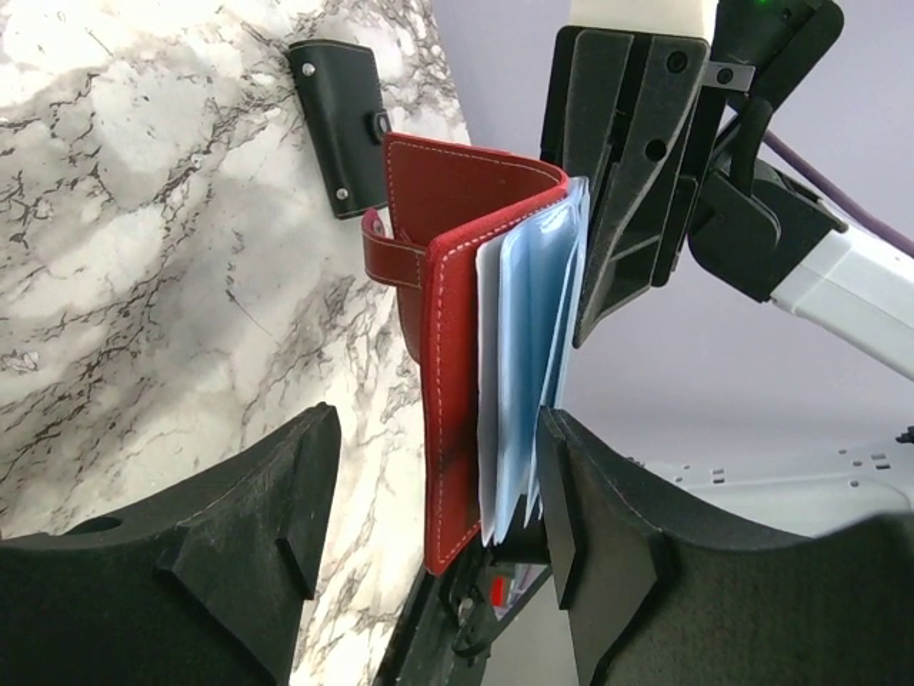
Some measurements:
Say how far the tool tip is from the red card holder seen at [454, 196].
Roughly 8.5 centimeters
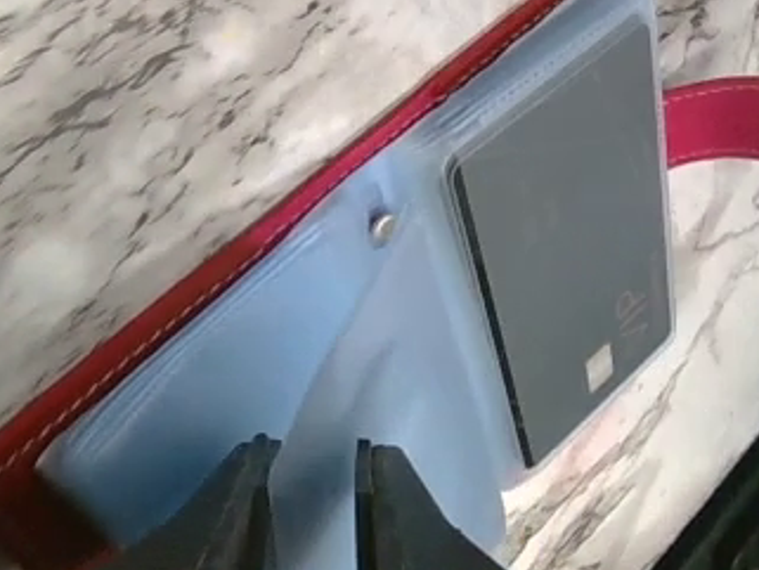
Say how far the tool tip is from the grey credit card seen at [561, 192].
Roughly 7.3 centimeters
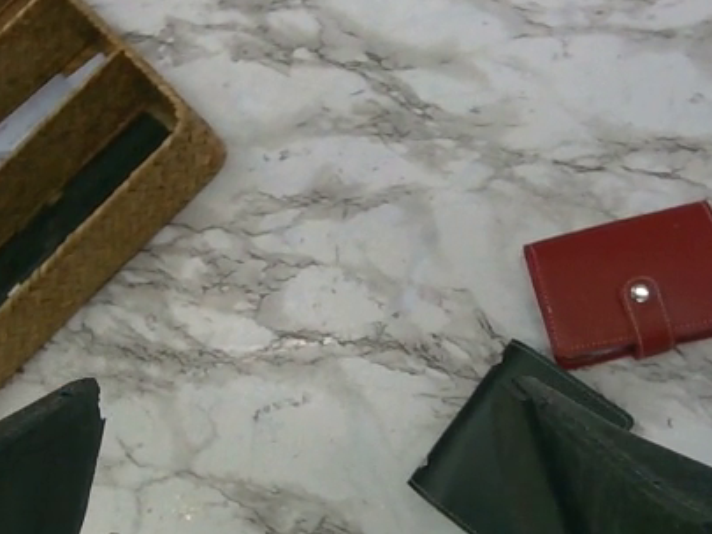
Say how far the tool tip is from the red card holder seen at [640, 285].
Roughly 29.2 centimeters
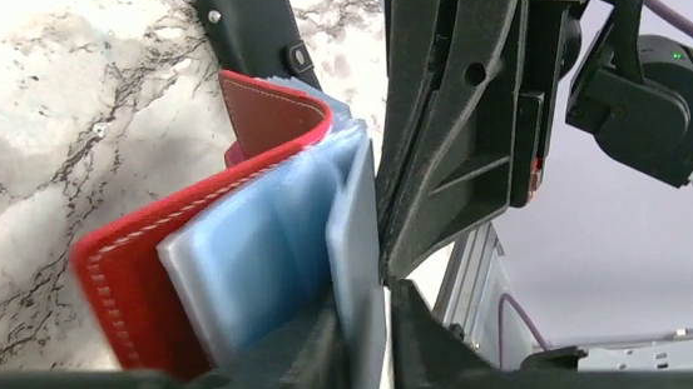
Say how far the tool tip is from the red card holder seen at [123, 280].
Roughly 7.2 centimeters
